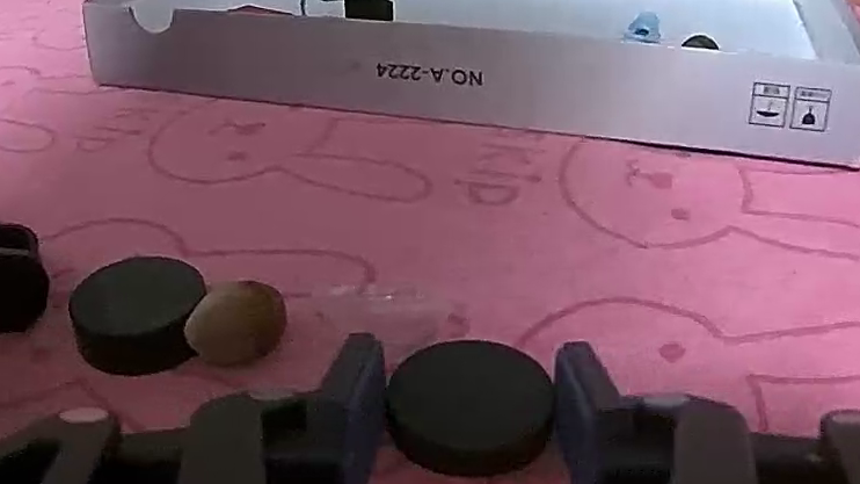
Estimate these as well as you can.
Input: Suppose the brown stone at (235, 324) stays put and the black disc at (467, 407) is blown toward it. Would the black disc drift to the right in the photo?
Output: No.
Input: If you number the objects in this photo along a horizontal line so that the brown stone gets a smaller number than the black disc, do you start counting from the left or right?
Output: Left.
